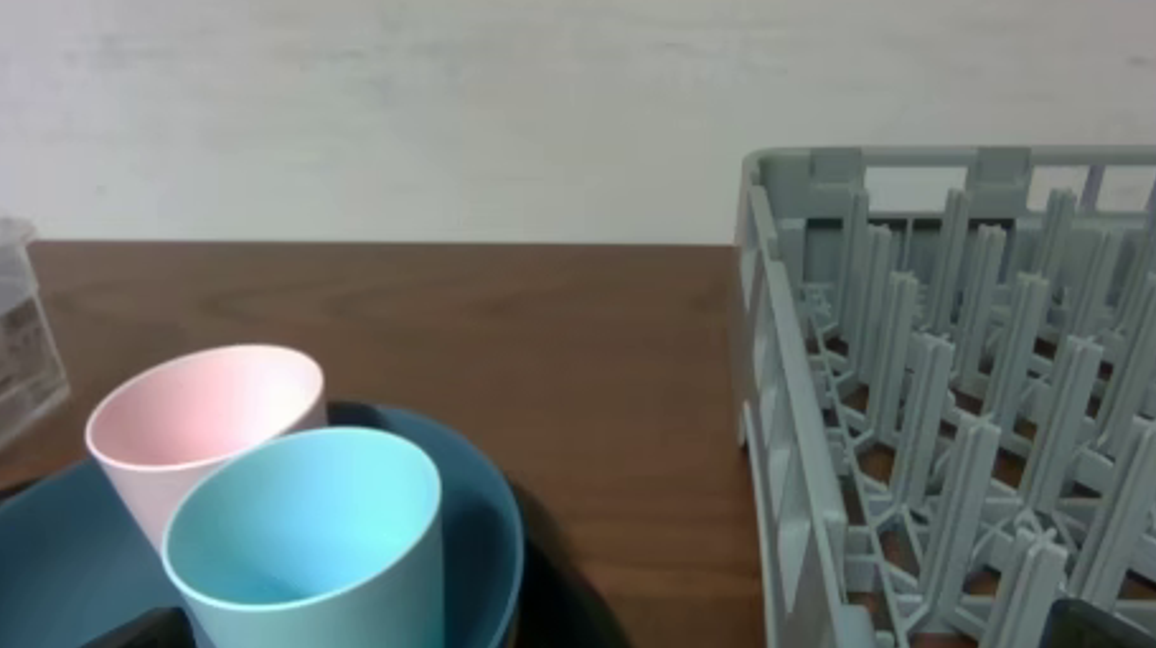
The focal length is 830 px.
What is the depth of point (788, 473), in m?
0.24
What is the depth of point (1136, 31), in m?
0.50
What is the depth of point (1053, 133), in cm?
53.7
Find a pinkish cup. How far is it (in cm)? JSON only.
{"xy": [214, 402], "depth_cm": 30.8}
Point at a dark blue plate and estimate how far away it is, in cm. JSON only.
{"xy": [47, 578], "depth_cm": 29.5}
